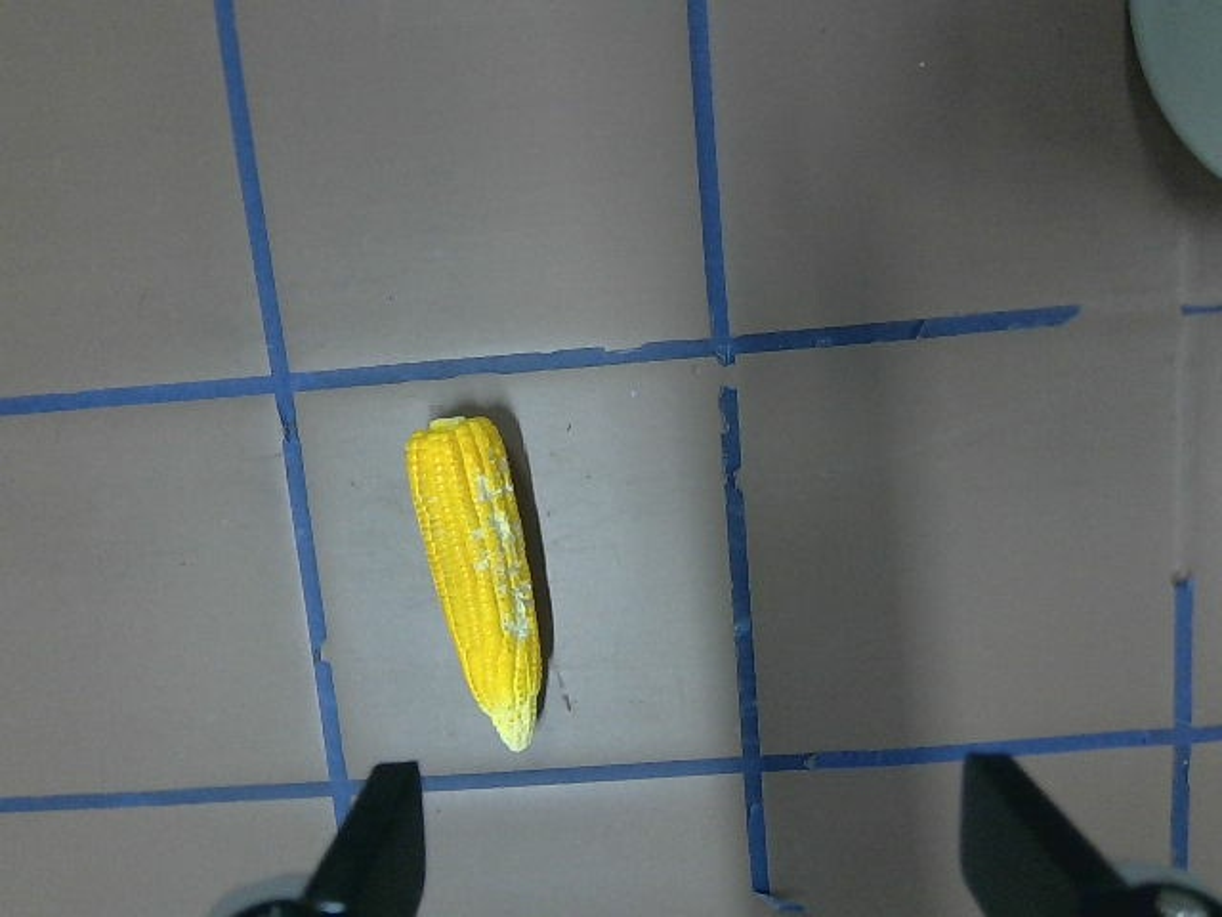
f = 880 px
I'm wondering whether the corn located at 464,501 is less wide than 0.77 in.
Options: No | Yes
No
